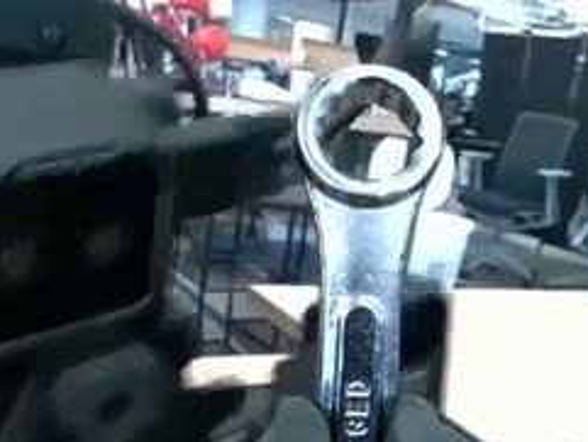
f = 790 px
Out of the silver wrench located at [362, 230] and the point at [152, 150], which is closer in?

The silver wrench located at [362, 230].

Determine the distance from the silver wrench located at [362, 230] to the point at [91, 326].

Roughly 3.5 in.

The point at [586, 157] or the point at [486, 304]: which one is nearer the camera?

The point at [486, 304].

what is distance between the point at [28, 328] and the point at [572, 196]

Roughly 185.3 in.

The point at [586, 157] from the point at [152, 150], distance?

Roughly 186.6 in.

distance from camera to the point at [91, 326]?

Roughly 6.6 in.

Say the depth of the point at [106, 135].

Roughly 6.2 in.

